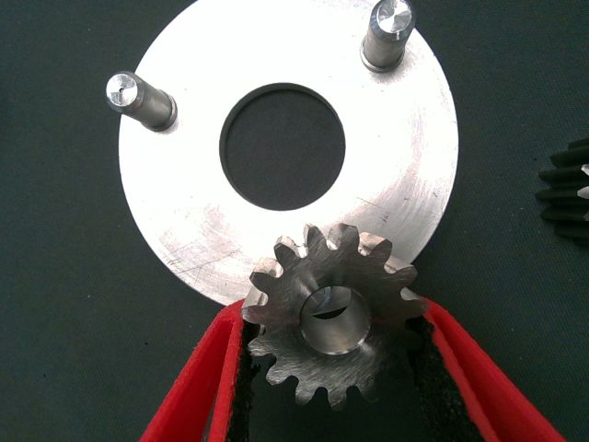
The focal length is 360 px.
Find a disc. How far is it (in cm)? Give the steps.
Position in the image: (224, 50)
Endpoints: (121, 173), (451, 96)
Span in the image = sqrt((451 - 121)^2 + (173 - 96)^2) = 339 px
Actual span: about 13.5 cm
Depth = focal length * actual span / span in the image = 360 * 13.5 / 339 = 14.3 cm
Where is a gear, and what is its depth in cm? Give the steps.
Position in the image: (324, 285)
Endpoints: (280, 382), (377, 236)
Span in the image = sqrt((377 - 280)^2 + (382 - 236)^2) = 175 px
Actual span: about 3.9 cm
Depth = focal length * actual span / span in the image = 360 * 3.9 / 175 = 8.0 cm
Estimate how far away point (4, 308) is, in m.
0.158
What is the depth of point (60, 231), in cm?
15.4
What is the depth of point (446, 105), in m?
0.134
